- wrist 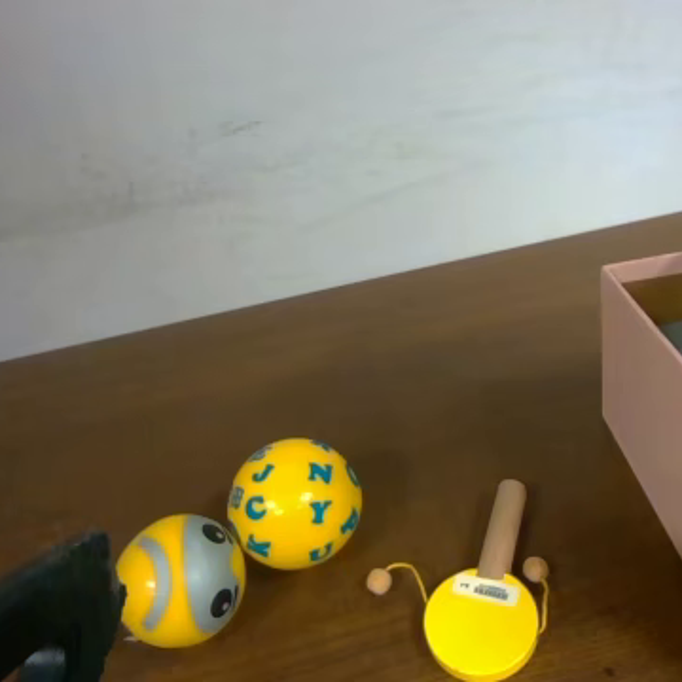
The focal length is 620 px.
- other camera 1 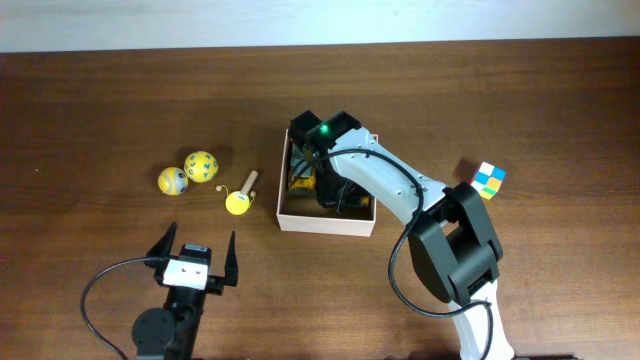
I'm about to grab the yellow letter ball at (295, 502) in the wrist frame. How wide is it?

6.1 cm.

